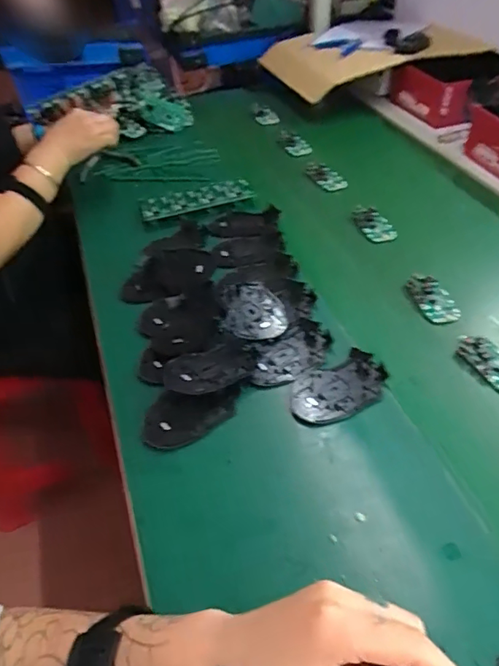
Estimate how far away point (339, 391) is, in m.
0.539
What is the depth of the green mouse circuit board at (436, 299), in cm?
65.5
